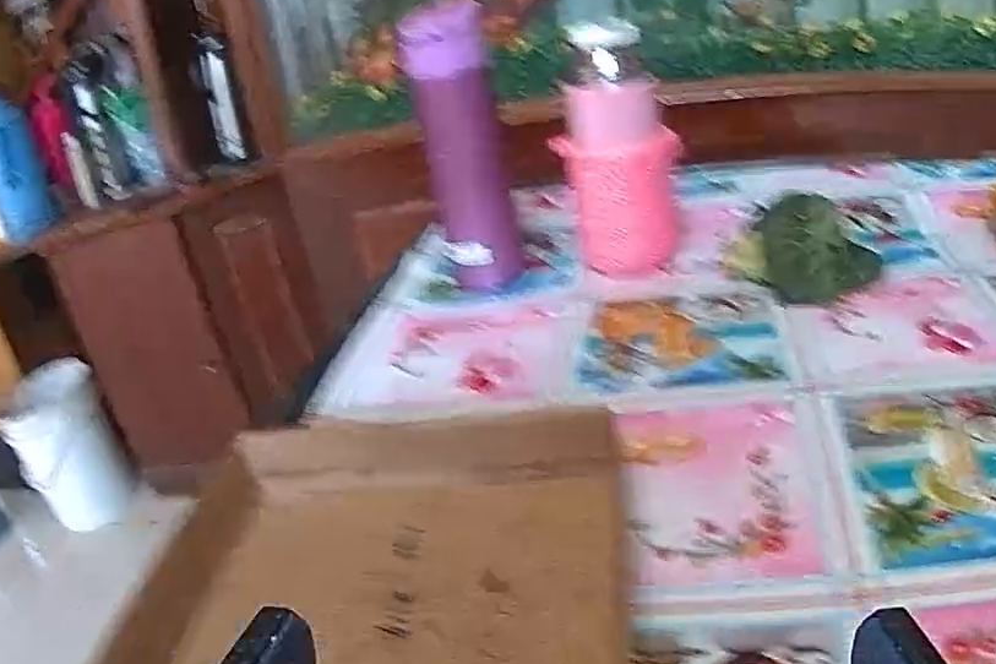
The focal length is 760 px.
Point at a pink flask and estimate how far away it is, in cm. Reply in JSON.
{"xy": [620, 183], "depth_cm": 52.9}
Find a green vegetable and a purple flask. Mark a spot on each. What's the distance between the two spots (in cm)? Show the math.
Green vegetable: at (816, 244), depth ~ 49.6 cm
Purple flask: at (455, 146), depth ~ 53.0 cm
Offset in the image plane ~ 26.8 cm
Depth offset = 53.0 - 49.6 = 3.4 cm
Total distance = sqrt(offset in the image plane**2 + depth offset**2) = sqrt(26.8**2 + 3.4**2) = 27.0 cm
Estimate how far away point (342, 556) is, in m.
0.341
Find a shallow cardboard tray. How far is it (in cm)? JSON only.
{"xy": [467, 562], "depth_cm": 32.7}
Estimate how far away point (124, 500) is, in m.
1.728
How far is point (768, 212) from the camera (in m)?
0.490
